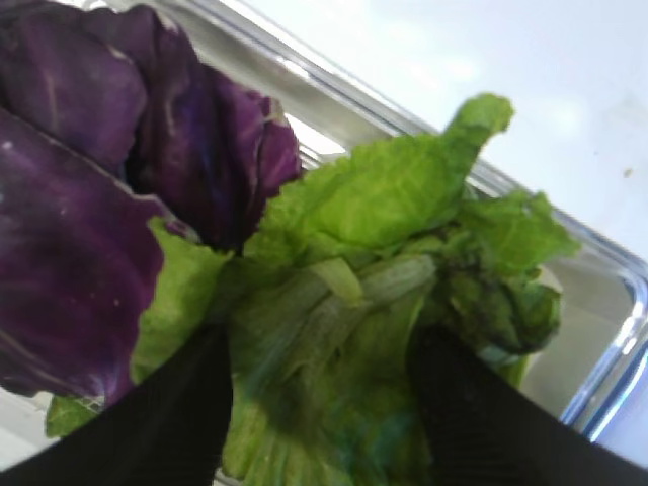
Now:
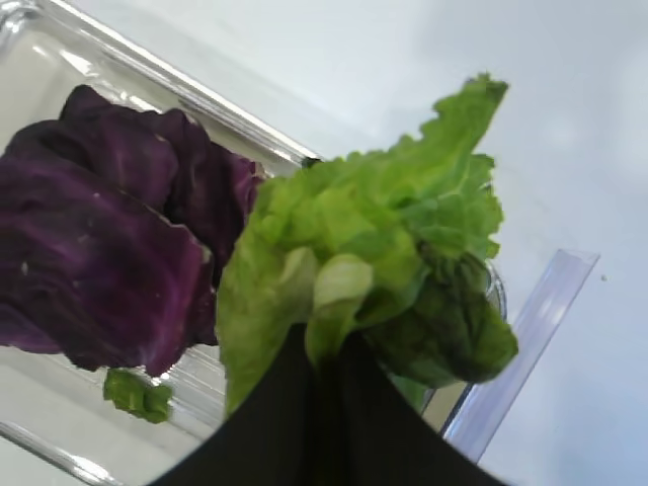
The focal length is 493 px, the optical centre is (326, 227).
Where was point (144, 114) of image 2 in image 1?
[91, 15]
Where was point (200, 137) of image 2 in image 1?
[182, 52]
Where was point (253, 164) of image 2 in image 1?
[267, 101]
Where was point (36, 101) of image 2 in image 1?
out of view
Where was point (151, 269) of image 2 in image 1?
[103, 265]
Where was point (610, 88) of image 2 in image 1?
out of view
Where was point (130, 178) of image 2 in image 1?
[67, 118]
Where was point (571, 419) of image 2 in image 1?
out of view
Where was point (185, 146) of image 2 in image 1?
[158, 68]
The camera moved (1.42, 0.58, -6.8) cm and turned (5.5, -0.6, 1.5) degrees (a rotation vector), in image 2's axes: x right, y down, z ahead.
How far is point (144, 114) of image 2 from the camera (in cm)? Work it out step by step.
Match in image 1: (91, 15)
Lens distortion: small
Without the rotation = (91, 15) rotated by (-5.5, 0.6, -1.5) degrees = (101, 76)
Shift in x = 101 - 144 = -43 px
Pixels from centre = 101 - 326 = -225 px
Depth = (focal length × move right - pixels from centre × move ahead) / shift = (493 × 1.42 - (-225) × (-6.8)) / (-43) = (700.06 - 1530) / (-43) = -829.94 / (-43) = 19.3 cm
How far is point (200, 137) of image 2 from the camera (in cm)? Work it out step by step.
Match in image 1: (182, 52)
Lens distortion: small
Without the rotation = (182, 52) rotated by (-5.5, 0.6, -1.5) degrees = (188, 108)
Shift in y = 108 - 137 = -29 px
Pixels from centre = 108 - 227 = -119 px
Depth = (focal length × move down - pixels from centre × move ahead) / shift = (493 × 0.58 - (-119) × (-6.8)) / (-29) = (285.94 - 809.2) / (-29) = -523.26 / (-29) = 18.0 cm
